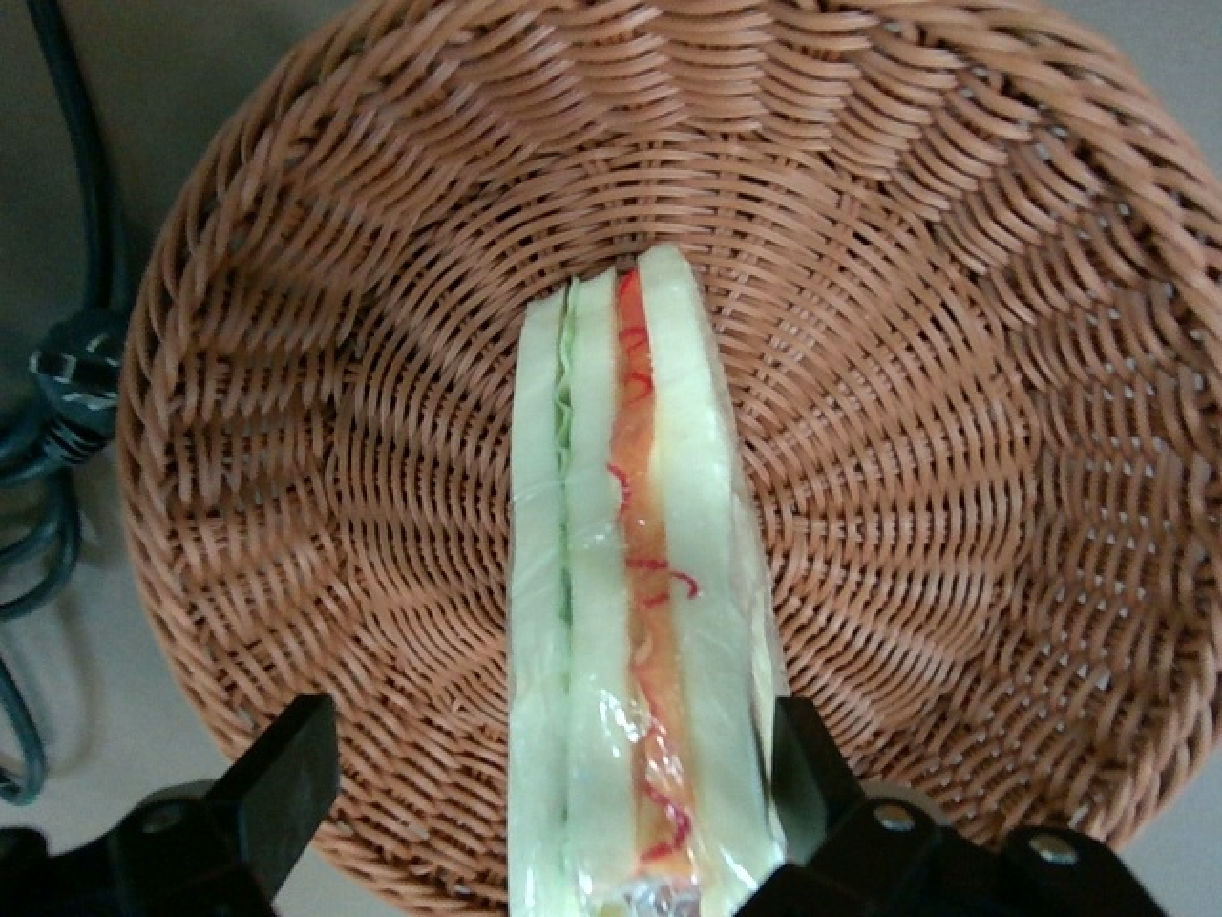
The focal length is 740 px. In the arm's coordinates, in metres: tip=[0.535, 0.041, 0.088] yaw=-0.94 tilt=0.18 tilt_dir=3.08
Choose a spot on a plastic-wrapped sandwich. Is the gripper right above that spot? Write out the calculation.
Plastic-wrapped sandwich: at (638, 631)
Spot straight below the gripper: (561, 705)
Offset right in the picture ≈ 0.018 m
Offset up in the picture ≈ 0.024 m
Picture right, in the arm's axes = (cos(yaw), sin(yaw)) = (cos(-0.94), sin(-0.94)) = (0.590, -0.808)
Picture up, in the arm's axes = (-sin(yaw), cos(yaw)) = (0.808, 0.590)
Move = offset right × picture right + offset up × picture up = 0.018 × (0.590, -0.808) + 0.024 × (0.808, 0.590) = (0.030, 0.000) m
Target = tip + move = (0.535, 0.041) + (0.030, 0.000) = (0.565, 0.041) m
Distance to move = √(0.030² + 0.000²) = 0.030 m
Lined up (within 0.02 m)? 0.030 ≥ 0.02, so no
